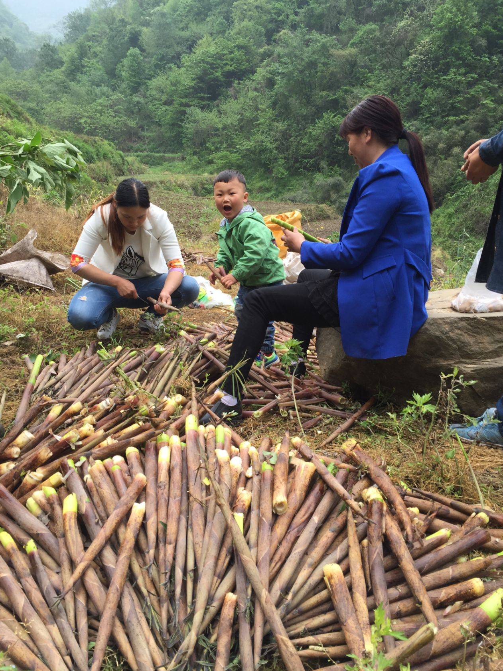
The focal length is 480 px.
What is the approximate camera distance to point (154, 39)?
169 feet

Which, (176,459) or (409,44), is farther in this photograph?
(409,44)

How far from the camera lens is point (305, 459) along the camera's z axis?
6.60 feet

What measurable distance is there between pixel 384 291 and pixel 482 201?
18065 mm

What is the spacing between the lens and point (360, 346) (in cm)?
255

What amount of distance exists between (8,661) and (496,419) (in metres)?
2.21

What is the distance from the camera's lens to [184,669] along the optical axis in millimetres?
1288

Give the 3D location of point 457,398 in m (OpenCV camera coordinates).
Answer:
(1.19, 0.36, 2.77)

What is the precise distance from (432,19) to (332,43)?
312 inches

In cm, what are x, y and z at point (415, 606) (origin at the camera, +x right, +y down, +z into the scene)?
(49, 80, 143)

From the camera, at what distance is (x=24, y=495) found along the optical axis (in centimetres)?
184

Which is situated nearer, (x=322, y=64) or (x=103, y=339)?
(x=103, y=339)

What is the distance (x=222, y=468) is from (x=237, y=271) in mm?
1847

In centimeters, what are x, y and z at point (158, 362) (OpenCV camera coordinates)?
(-58, 17, 301)

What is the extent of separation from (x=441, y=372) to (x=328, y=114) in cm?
2947

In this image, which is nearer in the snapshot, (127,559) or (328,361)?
(127,559)

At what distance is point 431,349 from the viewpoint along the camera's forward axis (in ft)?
8.86

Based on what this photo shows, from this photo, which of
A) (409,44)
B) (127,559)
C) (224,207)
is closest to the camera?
(127,559)

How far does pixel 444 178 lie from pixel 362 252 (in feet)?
65.6

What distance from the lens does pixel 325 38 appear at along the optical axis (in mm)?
30372

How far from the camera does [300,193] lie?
25.2 meters

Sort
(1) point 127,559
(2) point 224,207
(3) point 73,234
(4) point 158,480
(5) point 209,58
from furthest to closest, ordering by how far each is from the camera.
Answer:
(5) point 209,58 > (3) point 73,234 > (2) point 224,207 > (4) point 158,480 > (1) point 127,559

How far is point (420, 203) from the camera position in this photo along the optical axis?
2499 millimetres
